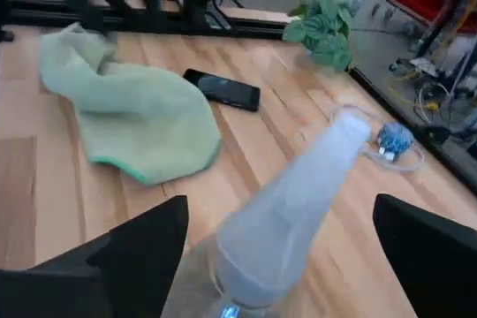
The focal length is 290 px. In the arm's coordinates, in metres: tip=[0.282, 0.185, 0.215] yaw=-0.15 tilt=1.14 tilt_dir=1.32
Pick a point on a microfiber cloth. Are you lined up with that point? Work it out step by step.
Microfiber cloth: at (149, 132)
Where the gripper would land if lowered vertically: below the image
Offset right in the image ~ -0.132 m
Offset up in the image ~ 0.261 m
Image right, in the arm's axes = (cos(yaw), sin(yaw)) = (cos(-0.15), sin(-0.15)) = (0.989, -0.149)
Image up, in the arm's axes = (-sin(yaw), cos(yaw)) = (0.149, 0.989)
Move = offset right * image right + offset up * image up = -0.132 * (0.989, -0.149) + 0.261 * (0.149, 0.989) = (-0.092, 0.278) m
Target = tip + move = (0.282, 0.185) + (-0.092, 0.278) = (0.190, 0.463) m
Length of the move = sqrt((-0.092)**2 + 0.278**2) = 0.293 m
Lined up (within 0.02 m)? 0.293 >= 0.02, so no
